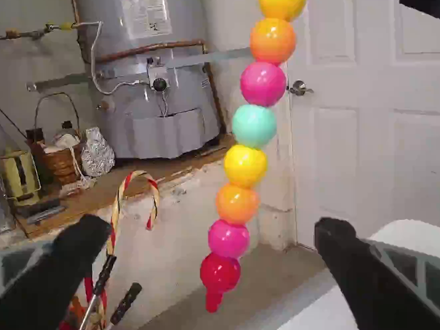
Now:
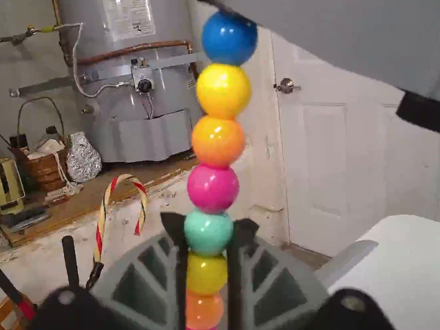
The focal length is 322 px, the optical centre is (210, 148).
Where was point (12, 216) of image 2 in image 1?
[28, 208]
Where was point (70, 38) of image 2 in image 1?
[88, 36]
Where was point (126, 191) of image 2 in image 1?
[139, 186]
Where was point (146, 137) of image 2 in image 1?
[159, 135]
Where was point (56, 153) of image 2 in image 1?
[72, 147]
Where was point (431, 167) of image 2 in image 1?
[439, 174]
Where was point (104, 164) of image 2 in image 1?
[118, 159]
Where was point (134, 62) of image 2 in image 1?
[149, 61]
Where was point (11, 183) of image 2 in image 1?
[28, 176]
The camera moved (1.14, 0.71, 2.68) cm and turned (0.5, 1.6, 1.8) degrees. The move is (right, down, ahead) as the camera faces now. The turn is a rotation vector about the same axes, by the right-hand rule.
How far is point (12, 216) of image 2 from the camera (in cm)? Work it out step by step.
Match in image 1: (28, 208)
Lens distortion: too large to triangulate
Depth by eye ≈ 107.5 cm
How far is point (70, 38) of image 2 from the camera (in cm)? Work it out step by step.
Match in image 1: (88, 36)
Lens distortion: small
Without the rotation = (88, 36) rotated by (-0.5, -1.6, -1.8) degrees = (75, 42)
Shift in x = 75 − 70 = 5 px, too small to triangulate
Depth by eye ≈ 130.0 cm
